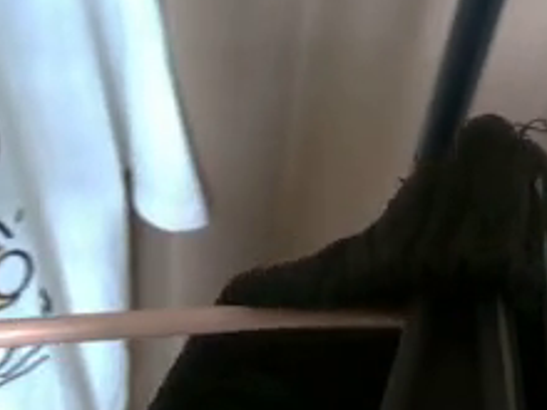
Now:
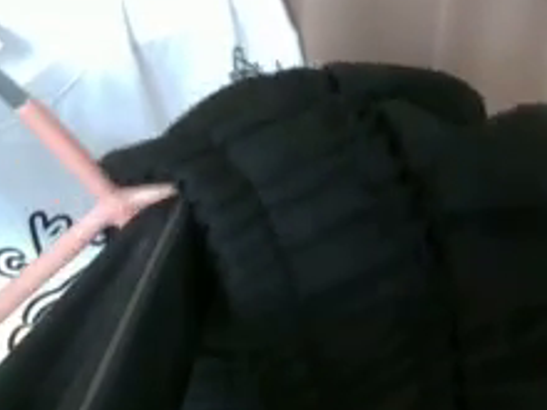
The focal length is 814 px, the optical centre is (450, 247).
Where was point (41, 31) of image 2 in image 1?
out of view
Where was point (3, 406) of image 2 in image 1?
on the gripper
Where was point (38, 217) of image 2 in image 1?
out of view
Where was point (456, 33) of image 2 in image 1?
out of view
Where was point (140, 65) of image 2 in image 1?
out of view
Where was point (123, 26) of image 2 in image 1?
out of view
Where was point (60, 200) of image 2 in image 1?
out of view
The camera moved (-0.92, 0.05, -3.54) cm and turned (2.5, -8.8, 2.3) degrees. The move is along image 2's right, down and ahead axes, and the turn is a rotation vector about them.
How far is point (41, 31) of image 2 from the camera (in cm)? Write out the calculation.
In image 1: out of view, so can't triangulate
Depth by eye ≈ 51.1 cm
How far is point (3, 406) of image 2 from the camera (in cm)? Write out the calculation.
In image 1: it moves with the camera, so can't triangulate
Depth by eye ≈ 10.1 cm
